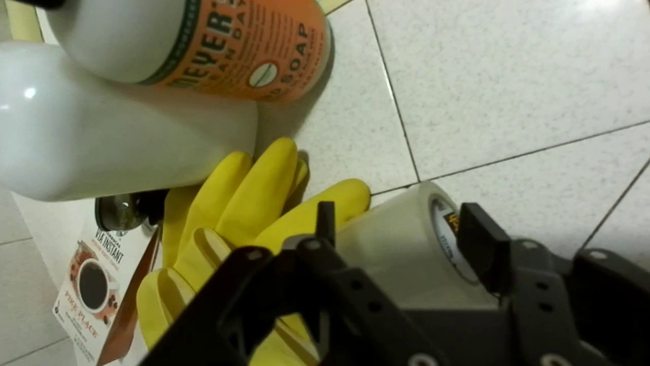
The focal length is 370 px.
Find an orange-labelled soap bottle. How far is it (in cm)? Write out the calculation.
Location: (238, 46)
Opposite edges: (65, 50), (329, 50)
Apparent size = 329 − 65 = 264 px
True size ≈ 12.1 cm
Distance = focal length × true size ÷ apparent size = 370 × 12.1 ÷ 264 = 17.0 cm
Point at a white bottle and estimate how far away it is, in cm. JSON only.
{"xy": [117, 132], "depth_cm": 16.5}
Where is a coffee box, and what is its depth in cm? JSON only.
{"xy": [93, 284], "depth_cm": 34.1}
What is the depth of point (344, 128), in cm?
22.0
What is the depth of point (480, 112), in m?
0.181
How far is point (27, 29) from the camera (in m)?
0.417
